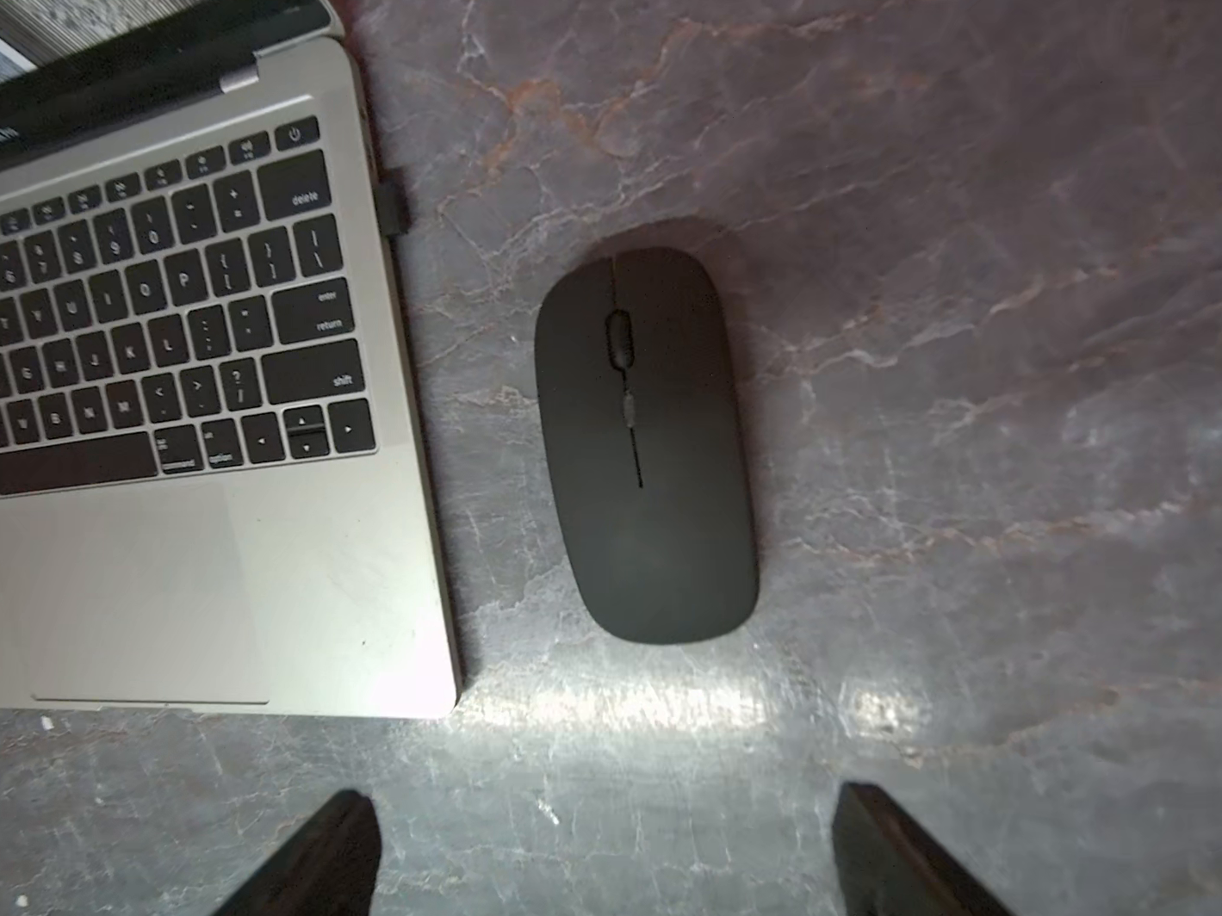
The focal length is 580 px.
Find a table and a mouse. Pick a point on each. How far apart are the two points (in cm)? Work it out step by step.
Table: at (1034, 435), depth ~ 15.8 cm
Mouse: at (644, 444), depth ~ 16.6 cm
Difference across the image ~ 10.6 cm
Depth difference = 16.6 - 15.8 = 0.8 cm
Straight-line distance = sqrt(difference across the image**2 + depth difference**2) = sqrt(10.6**2 + 0.8**2) = 10.6 cm
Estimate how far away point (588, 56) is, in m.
0.169
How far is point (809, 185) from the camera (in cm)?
16.1
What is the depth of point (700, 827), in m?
0.205
